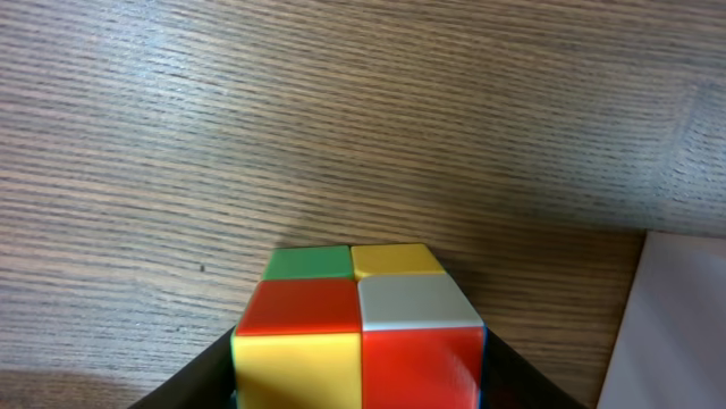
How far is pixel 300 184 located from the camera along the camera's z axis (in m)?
0.12

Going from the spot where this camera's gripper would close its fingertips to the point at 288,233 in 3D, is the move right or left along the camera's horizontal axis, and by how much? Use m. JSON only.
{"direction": "left", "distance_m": 0.023}

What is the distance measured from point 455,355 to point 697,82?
12.0 centimetres

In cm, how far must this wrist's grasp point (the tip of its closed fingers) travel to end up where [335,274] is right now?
1.7

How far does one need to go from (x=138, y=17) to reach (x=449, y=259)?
0.392 feet

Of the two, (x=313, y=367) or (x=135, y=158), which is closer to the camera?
(x=313, y=367)

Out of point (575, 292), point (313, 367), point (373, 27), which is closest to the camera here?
point (313, 367)

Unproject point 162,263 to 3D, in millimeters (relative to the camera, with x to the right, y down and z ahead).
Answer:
(-66, 19, 120)

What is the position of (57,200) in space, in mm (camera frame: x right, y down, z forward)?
(-96, -2, 114)

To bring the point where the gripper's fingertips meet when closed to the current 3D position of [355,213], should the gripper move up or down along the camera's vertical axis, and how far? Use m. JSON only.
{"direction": "up", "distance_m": 0.031}

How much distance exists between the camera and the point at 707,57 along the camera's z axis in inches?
4.54

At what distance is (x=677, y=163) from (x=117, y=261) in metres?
0.19

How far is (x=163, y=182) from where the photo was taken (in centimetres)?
11.4

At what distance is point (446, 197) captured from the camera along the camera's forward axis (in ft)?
0.39

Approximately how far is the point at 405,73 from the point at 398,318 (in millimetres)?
73

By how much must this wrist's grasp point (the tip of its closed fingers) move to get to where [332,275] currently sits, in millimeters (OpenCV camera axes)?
(-7, -15, 2)

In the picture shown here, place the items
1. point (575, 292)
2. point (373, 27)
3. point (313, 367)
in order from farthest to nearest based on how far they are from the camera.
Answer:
1. point (575, 292)
2. point (373, 27)
3. point (313, 367)

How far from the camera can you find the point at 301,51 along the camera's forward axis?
0.11m

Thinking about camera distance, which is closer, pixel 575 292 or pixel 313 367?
pixel 313 367

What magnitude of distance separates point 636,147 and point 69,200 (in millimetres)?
183

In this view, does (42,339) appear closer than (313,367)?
No

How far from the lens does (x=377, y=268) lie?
0.10 m

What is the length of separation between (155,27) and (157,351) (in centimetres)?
10.4

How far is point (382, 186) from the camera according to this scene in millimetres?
118

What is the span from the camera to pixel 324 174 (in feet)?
0.38

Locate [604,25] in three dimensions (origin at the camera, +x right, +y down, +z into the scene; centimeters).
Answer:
(7.3, -5.5, 11.2)

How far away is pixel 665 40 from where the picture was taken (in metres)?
0.11
